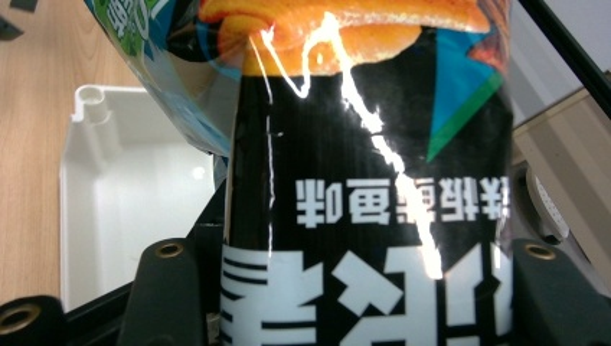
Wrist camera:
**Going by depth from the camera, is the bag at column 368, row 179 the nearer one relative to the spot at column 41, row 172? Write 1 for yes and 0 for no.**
1

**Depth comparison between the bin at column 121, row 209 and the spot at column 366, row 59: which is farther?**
The bin at column 121, row 209.

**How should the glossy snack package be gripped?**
Gently, to avoid crushing it.

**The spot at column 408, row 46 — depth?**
Roughly 6.2 cm.

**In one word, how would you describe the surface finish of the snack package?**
Glossy

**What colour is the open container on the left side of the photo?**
The open container is white.

